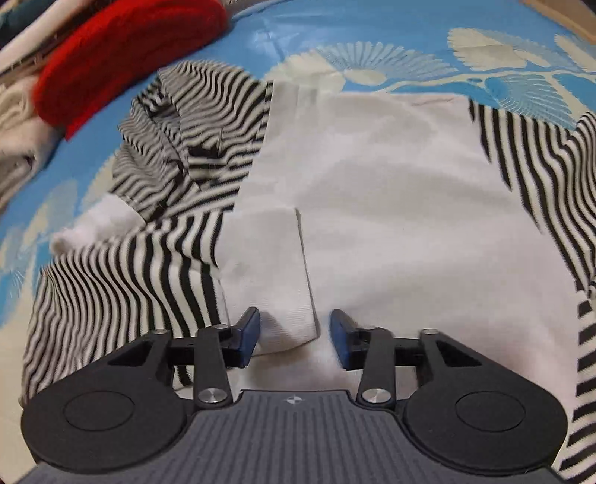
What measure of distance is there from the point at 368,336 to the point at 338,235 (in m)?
0.12

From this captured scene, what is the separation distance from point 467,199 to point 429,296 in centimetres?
8.6

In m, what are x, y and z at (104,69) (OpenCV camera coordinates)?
(-0.479, -0.456, 0.476)

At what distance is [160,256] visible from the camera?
21.4 centimetres

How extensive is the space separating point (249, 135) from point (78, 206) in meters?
0.33

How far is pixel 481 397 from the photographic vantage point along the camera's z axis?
4.9 centimetres

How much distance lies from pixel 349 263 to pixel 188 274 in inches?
4.80

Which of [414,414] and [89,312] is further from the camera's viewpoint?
[89,312]

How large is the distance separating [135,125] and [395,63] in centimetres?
39.8

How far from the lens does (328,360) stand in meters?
0.16

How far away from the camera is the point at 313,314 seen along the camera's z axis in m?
0.17

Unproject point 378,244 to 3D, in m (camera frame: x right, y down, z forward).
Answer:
(0.060, -0.003, 0.193)

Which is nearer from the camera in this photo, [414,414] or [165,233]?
[414,414]

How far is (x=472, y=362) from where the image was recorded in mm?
68

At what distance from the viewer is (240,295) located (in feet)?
0.62

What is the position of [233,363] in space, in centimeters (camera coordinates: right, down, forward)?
(-2.2, 4.2, 9.5)

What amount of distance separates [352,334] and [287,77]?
1.163ft

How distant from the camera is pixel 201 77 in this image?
31.8 cm

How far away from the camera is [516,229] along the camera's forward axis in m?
0.16

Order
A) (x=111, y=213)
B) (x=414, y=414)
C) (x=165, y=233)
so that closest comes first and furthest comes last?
(x=414, y=414) < (x=165, y=233) < (x=111, y=213)

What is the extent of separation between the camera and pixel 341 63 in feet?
1.03

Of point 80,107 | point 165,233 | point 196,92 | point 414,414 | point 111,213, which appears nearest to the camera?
point 414,414

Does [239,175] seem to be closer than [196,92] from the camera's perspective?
Yes
